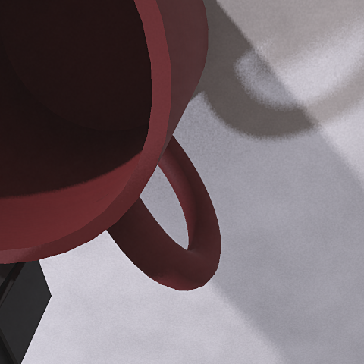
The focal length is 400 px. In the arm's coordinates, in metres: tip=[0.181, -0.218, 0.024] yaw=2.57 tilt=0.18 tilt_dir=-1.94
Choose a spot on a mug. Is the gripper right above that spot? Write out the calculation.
Mug: at (54, 130)
Spot straight below the gripper: (229, 176)
Error right in the image ≈ -0.059 m
Error up in the image ≈ 0.023 m
Image right, in the arm's axes = (cos(yaw), sin(yaw)) = (cos(2.57), sin(2.57)) = (-0.841, 0.541)
Image up, in the arm's axes = (-sin(yaw), cos(yaw)) = (-0.541, -0.841)
Move = error right * image right + error up * image up = -0.059 * (-0.841, 0.541) + 0.023 * (-0.541, -0.841) = (0.037, -0.051) m
Target = tip + move = (0.181, -0.218) + (0.037, -0.051) = (0.218, -0.269) m
Distance to move = sqrt(0.037^2 + (-0.051)^2) = 0.063 m
Lined up (within 0.02 m)? 0.063 >= 0.02, so no
